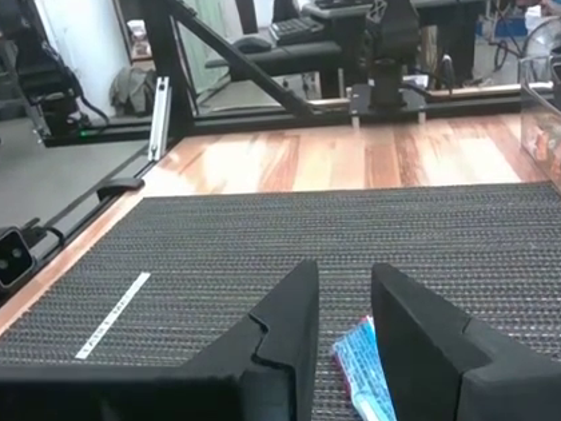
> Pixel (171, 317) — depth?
36.0 cm
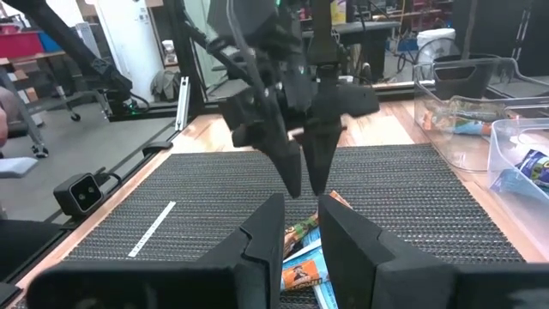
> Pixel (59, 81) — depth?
357.0 cm
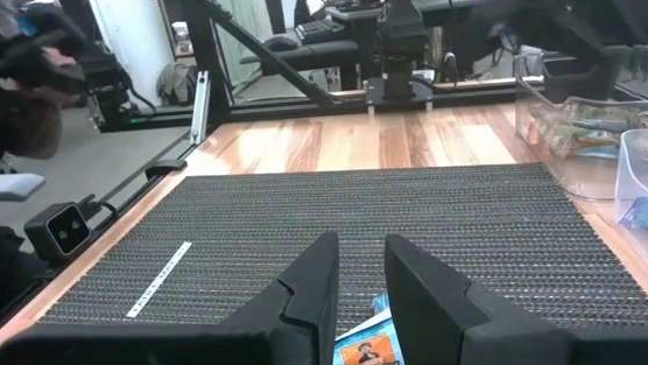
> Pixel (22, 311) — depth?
34.4 cm
